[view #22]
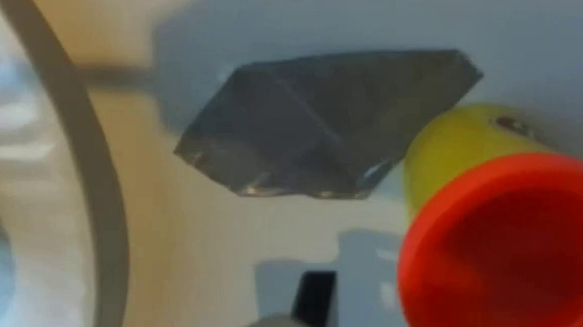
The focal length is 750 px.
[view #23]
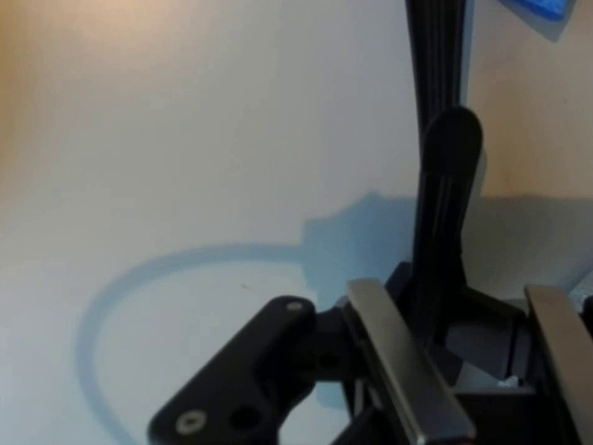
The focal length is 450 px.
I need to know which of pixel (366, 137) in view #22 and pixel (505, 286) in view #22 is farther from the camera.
Comparing pixel (505, 286) in view #22 and pixel (366, 137) in view #22, the more distant object is pixel (366, 137) in view #22.
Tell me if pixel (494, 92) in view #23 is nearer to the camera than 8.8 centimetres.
no
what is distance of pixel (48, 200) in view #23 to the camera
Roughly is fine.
Pixel (48, 200) in view #23 sits 16 centimetres from the camera.
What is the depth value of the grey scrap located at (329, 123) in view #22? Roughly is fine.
The grey scrap located at (329, 123) in view #22 appears at a camera distance of 19 centimetres.
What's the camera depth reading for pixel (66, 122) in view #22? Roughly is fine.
From where the picture was taken, pixel (66, 122) in view #22 is about 18 centimetres away.
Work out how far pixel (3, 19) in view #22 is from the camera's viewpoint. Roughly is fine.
Seen from the camera, pixel (3, 19) in view #22 lies at a depth of 17 centimetres.
